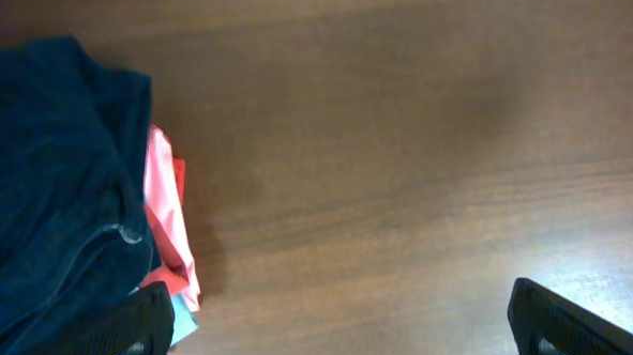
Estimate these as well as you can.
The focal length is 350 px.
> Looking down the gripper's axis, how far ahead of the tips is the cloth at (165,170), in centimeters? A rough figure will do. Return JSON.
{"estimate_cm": 26}
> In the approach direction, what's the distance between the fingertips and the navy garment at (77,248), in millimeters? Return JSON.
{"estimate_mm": 105}
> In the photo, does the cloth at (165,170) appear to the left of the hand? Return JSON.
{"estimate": true}
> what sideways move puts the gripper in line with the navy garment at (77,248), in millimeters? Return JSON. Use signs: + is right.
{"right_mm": -169}
